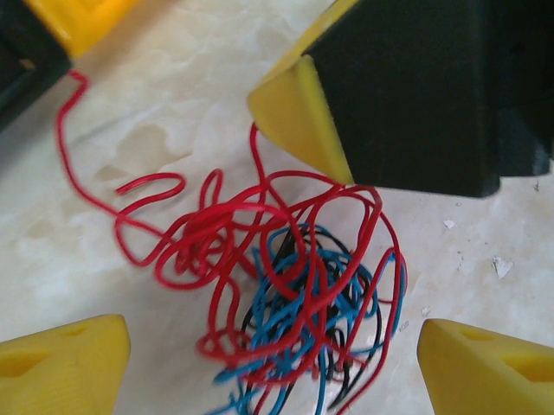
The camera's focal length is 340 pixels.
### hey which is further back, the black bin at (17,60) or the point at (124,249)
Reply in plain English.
Out of the black bin at (17,60) and the point at (124,249), the one further from the camera is the point at (124,249).

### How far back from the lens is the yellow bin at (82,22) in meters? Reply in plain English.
From the lens, the yellow bin at (82,22) is about 0.13 m away.

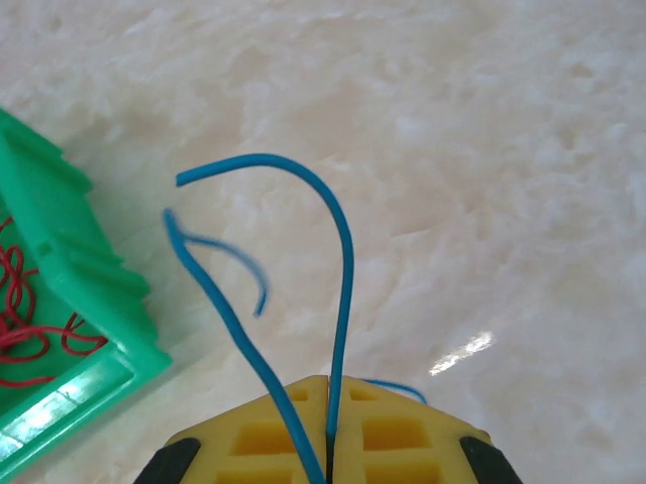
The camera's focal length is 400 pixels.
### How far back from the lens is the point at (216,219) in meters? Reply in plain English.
From the lens, the point at (216,219) is about 0.24 m away.

